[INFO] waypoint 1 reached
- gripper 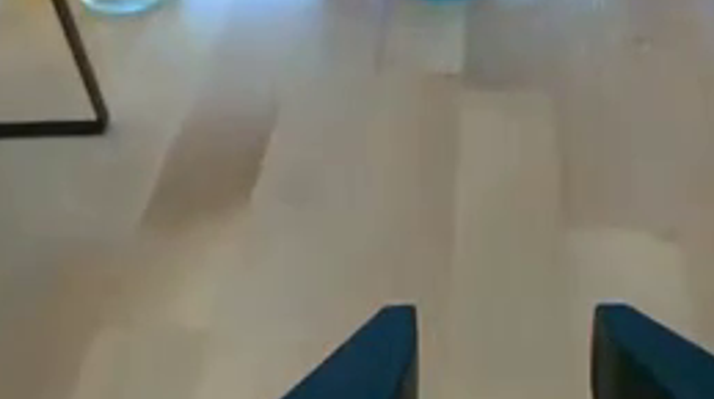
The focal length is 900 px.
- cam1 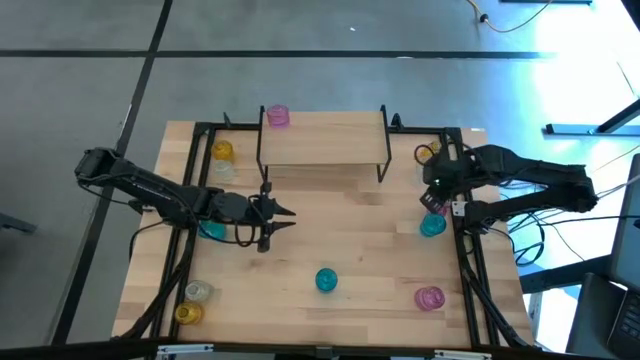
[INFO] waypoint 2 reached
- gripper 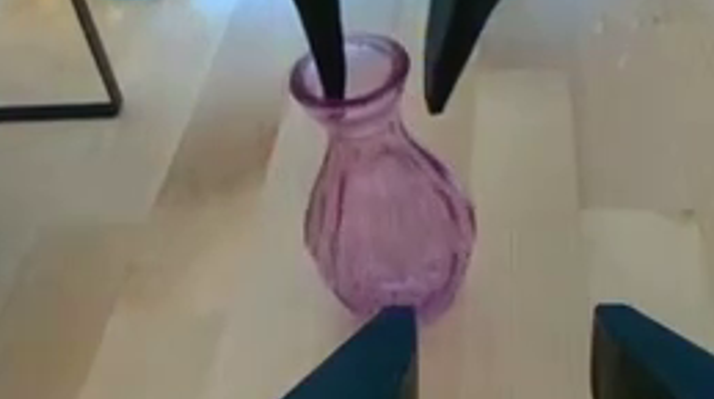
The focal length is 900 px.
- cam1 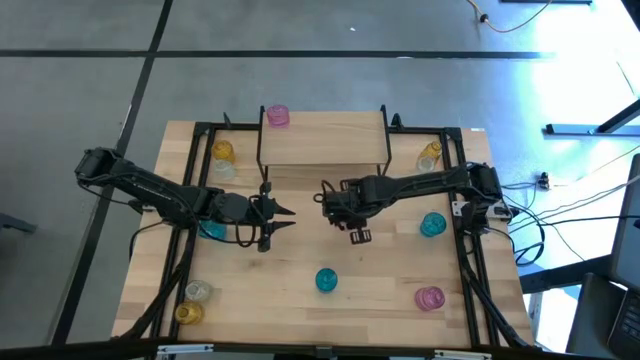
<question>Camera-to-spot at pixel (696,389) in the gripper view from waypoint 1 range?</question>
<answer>7.9 cm</answer>
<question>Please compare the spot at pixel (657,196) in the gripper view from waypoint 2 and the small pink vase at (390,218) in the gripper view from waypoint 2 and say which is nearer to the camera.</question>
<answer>the small pink vase at (390,218) in the gripper view from waypoint 2</answer>
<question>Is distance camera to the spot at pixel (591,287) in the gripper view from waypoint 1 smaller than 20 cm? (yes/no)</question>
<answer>no</answer>
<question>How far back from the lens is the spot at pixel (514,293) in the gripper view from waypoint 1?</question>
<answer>34.6 cm</answer>
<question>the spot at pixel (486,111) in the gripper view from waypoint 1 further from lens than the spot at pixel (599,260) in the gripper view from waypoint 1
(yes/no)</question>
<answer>yes</answer>
